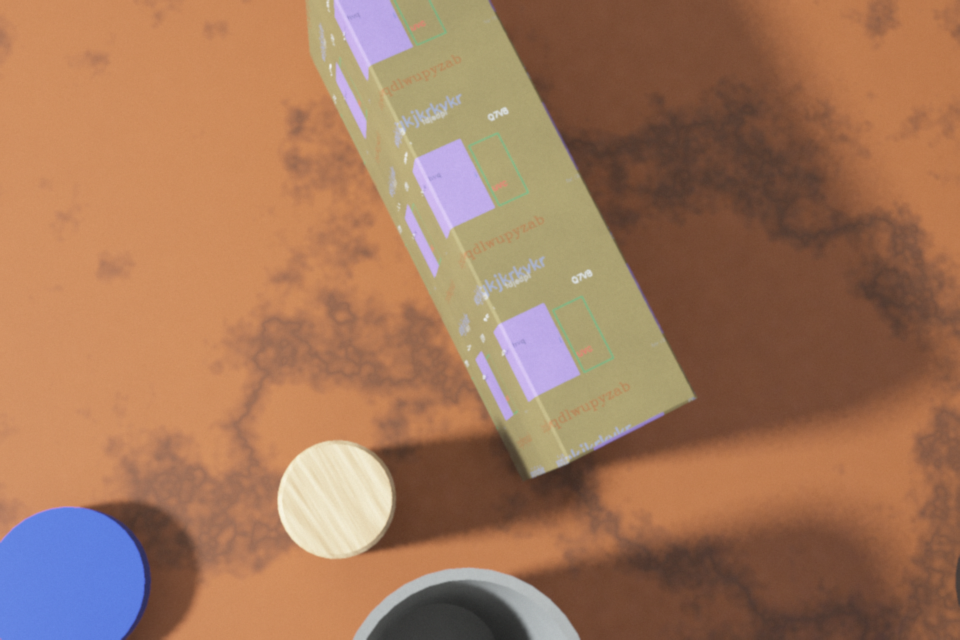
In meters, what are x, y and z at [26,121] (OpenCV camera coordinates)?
(-0.158, -0.069, 0.437)

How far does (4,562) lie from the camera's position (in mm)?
397

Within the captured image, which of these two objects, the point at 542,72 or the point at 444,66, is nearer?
the point at 444,66

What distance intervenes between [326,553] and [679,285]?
0.166 meters

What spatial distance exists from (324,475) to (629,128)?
0.179 meters

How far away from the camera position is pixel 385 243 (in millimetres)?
442

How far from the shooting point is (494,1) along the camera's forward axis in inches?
18.23

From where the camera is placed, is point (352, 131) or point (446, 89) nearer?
point (446, 89)

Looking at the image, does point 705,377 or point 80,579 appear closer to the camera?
point 80,579

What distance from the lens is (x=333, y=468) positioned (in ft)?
1.207

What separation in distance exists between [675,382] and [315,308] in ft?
0.470

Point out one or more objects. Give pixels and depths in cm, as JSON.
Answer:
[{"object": "box", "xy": [497, 224], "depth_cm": 35.1}]

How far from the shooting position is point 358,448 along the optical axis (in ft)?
1.213

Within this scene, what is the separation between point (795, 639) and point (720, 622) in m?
0.027

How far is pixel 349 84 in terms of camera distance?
0.400 meters

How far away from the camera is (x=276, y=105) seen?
44.7 centimetres

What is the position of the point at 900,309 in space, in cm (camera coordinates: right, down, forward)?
(15.3, -0.4, 45.7)

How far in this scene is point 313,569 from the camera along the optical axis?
1.377 feet
